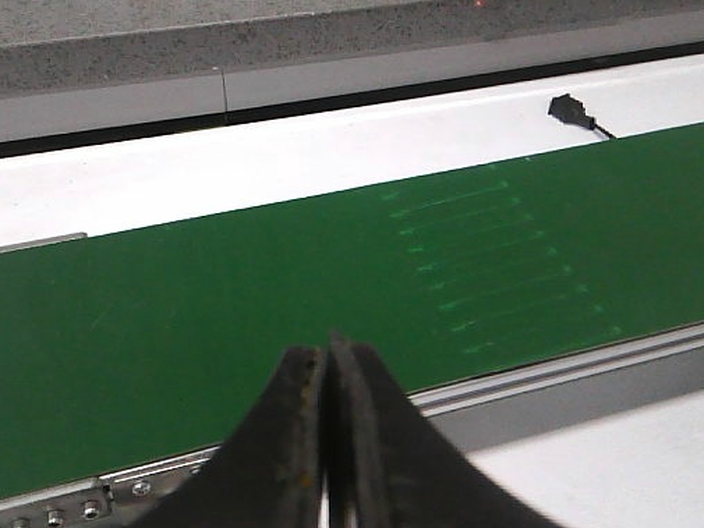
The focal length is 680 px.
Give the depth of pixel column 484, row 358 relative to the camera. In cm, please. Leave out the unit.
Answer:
33.9
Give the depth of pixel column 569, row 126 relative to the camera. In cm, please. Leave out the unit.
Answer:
58.7
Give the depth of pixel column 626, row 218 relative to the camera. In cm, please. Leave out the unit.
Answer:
40.8
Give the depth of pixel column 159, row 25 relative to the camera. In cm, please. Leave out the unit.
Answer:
50.2
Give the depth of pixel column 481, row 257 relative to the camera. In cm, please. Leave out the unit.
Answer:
38.5
